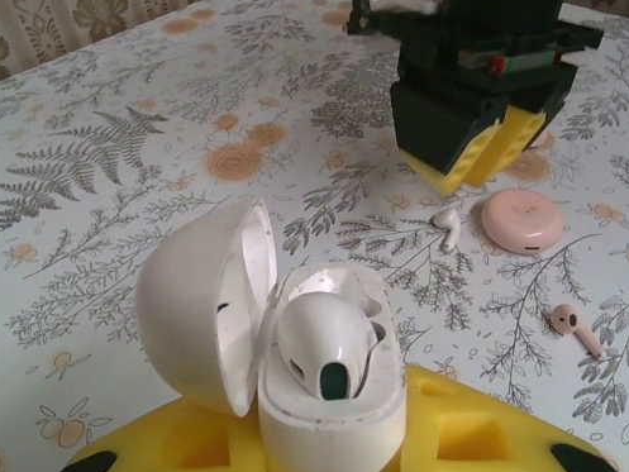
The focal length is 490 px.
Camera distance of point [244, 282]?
About 7.3cm.
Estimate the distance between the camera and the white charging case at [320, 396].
About 6.3cm.
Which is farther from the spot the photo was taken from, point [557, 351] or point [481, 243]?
Point [481, 243].
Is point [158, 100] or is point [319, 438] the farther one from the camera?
Point [158, 100].
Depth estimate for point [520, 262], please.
About 30.3cm.
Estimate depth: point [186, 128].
About 40.9cm.
